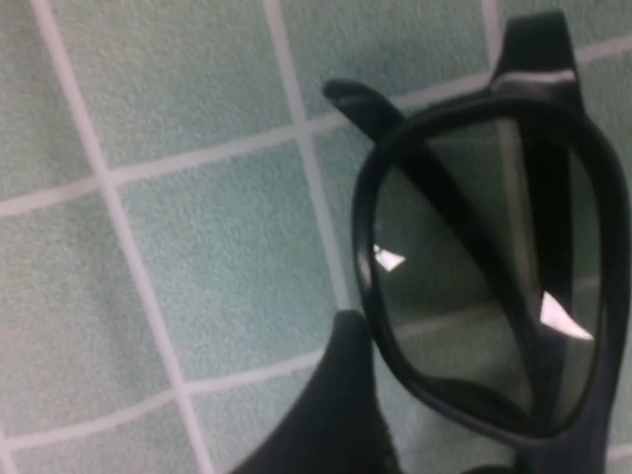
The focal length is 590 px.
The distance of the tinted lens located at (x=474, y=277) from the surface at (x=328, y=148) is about 4.2 centimeters.
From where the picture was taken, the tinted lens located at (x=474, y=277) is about 12.8 centimeters away.
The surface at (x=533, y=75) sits 11.6 centimeters from the camera.
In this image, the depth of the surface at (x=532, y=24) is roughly 11.5 centimeters.
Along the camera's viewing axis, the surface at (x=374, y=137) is 11.8 centimeters out.
